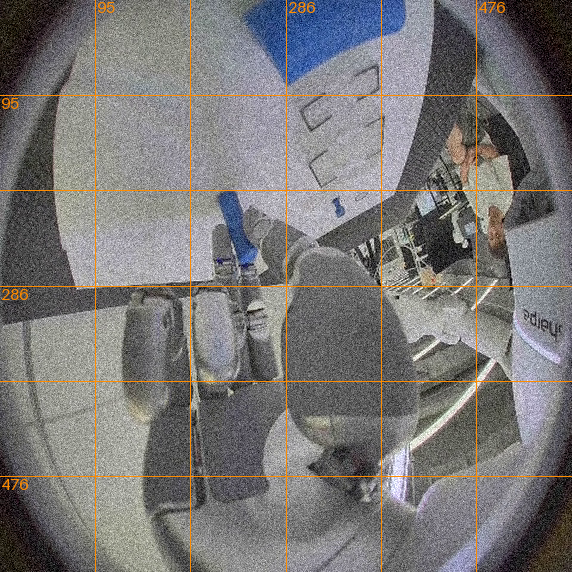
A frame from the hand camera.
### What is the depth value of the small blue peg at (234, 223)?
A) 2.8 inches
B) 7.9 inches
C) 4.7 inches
C

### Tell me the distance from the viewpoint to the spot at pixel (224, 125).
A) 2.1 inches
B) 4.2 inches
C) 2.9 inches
C

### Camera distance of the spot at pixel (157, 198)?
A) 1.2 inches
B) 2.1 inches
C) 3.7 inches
C

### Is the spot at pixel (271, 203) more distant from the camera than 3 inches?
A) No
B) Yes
B

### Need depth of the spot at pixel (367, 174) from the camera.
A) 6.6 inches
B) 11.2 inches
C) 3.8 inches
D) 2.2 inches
A

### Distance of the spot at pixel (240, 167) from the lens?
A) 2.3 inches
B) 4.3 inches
B

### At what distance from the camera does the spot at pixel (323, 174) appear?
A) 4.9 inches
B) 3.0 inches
A

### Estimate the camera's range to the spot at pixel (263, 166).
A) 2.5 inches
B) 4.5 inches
B

